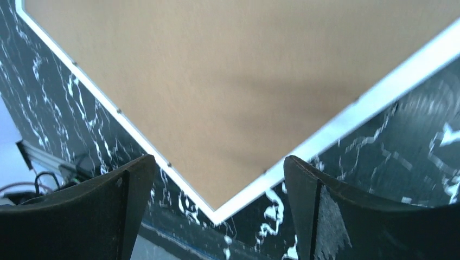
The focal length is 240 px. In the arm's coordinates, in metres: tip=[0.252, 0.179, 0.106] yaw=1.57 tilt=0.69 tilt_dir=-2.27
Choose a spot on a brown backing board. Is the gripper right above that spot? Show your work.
Brown backing board: at (229, 75)
Spot straight below the gripper: (269, 117)
Gap right in the image ≈ -0.041 m
Gap up in the image ≈ 0.033 m
Image right, in the arm's axes = (cos(yaw), sin(yaw)) = (cos(1.57), sin(1.57)) = (0.001, 1.000)
Image up, in the arm's axes = (-sin(yaw), cos(yaw)) = (-1.000, 0.001)
Move = gap right × image right + gap up × image up = -0.041 × (0.001, 1.000) + 0.033 × (-1.000, 0.001) = (-0.033, -0.041) m
Goal = tip + move = (0.252, 0.179) + (-0.033, -0.041) = (0.219, 0.138) m
Length of the move = √((-0.033)² + (-0.041)²) = 0.053 m
Lined up (within 0.02 m)? 0.053 ≥ 0.02, so no
